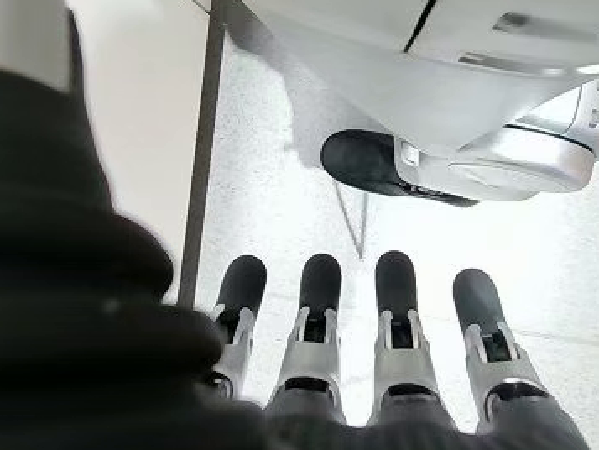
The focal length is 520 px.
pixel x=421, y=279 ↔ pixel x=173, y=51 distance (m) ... 0.34
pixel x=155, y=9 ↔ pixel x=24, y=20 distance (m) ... 0.39
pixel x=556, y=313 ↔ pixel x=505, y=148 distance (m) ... 0.37
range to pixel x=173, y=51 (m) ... 0.46
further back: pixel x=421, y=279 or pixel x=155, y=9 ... pixel x=421, y=279
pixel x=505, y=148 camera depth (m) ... 0.25
